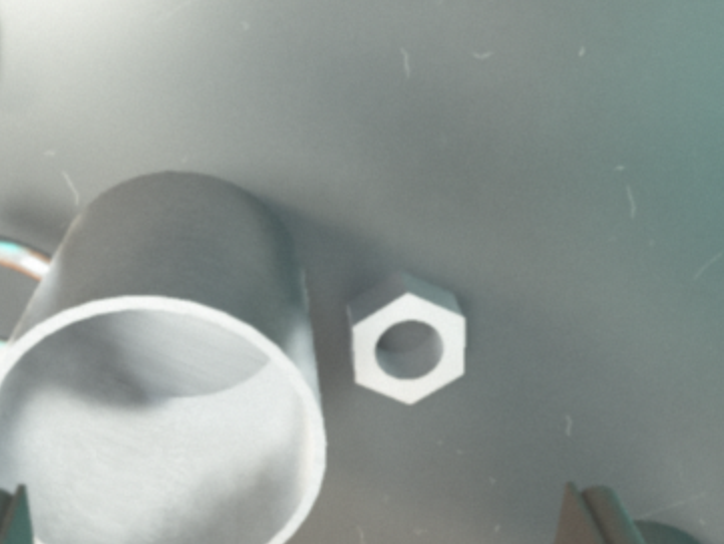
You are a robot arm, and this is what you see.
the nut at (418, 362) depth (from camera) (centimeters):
33.0
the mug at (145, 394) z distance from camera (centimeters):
32.8
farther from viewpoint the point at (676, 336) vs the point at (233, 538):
point at (676, 336)
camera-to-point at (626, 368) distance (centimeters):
35.2
